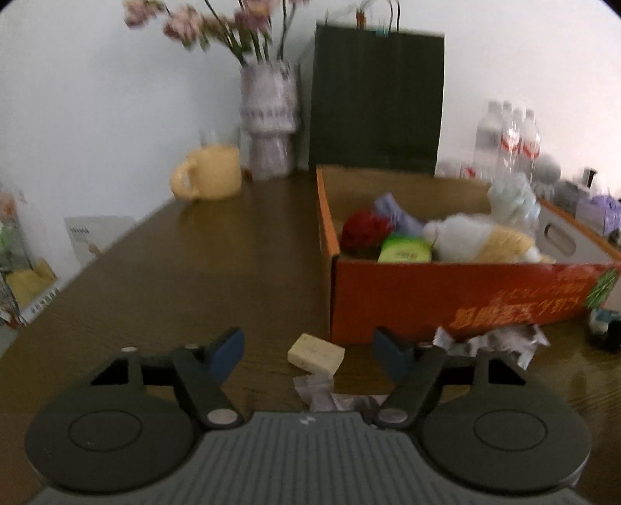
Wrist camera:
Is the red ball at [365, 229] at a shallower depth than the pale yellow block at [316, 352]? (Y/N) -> N
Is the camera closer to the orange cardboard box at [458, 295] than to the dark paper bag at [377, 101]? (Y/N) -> Y
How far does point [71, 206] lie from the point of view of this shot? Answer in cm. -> 83.4 centimetres
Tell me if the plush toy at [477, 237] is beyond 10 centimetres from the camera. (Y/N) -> Y
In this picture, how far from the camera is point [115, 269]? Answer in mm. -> 283 millimetres
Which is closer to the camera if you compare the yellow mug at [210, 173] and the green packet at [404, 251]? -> the green packet
